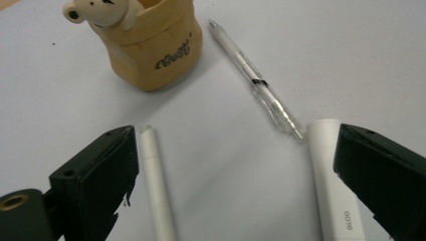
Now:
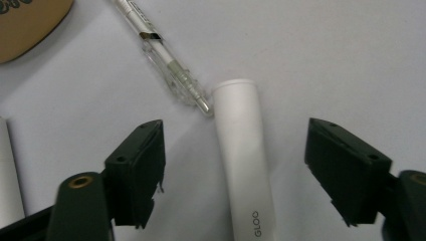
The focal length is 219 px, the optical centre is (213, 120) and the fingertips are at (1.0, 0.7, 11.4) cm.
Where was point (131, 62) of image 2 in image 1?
[241, 98]
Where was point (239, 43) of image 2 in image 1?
[321, 92]
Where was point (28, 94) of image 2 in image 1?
[167, 113]
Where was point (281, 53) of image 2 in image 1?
[353, 102]
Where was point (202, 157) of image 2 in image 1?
[295, 171]
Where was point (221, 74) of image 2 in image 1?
[308, 113]
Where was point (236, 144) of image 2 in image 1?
[329, 163]
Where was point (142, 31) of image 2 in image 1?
[253, 78]
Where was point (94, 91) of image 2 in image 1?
[214, 116]
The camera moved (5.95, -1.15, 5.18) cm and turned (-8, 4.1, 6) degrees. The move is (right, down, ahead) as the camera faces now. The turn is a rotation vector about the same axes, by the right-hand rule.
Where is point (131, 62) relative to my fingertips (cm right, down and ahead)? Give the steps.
Match in image 1: (241, 98)
Lens distortion: small
With the camera's turn undone = (241, 98) rotated by (8, -4.1, -6) degrees = (222, 65)
Shift in x = 222 - 131 = 91 px
Pixels from centre = 222 - 213 = 9 px
Depth = (focal length * move right - pixels from centre * move ahead) / shift = (219 * 5.95 - 9 * 5.18) / 91 = (1303.05 - 46.62) / 91 = 1256.43 / 91 = 13.8 cm
Right of the camera = (x - centre x) * depth / focal length = (131 - 213) * 13.8 / 219 = -5.2 cm
Down from the camera = (y - centre y) * depth / focal length = (62 - 120) * 13.8 / 219 = -3.7 cm
From the fingertips = (right, down, depth) - fingertips = (-5.2, -3.7, 13.8) - (1.0, 0.7, 11.4) = (-6.2, -4.4, 2.4) cm
Between the fingers? no
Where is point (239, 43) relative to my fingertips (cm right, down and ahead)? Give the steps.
Match in image 1: (321, 92)
Lens distortion: small
With the camera's turn undone = (321, 92) rotated by (8, -4.1, -6) degrees = (300, 51)
Shift in x = 300 - 239 = 61 px
Pixels from centre = 300 - 213 = 87 px
Depth = (focal length * move right - pixels from centre * move ahead) / shift = (219 * 5.95 - 87 * 5.18) / 61 = (1303.05 - 450.66) / 61 = 852.39 / 61 = 14.0 cm
Right of the camera = (x - centre x) * depth / focal length = (239 - 213) * 14.0 / 219 = 1.7 cm
Down from the camera = (y - centre y) * depth / focal length = (43 - 120) * 14.0 / 219 = -4.9 cm
From the fingertips = (right, down, depth) - fingertips = (1.7, -4.9, 14.0) - (1.0, 0.7, 11.4) = (0.7, -5.6, 2.6) cm
Between the fingers? no
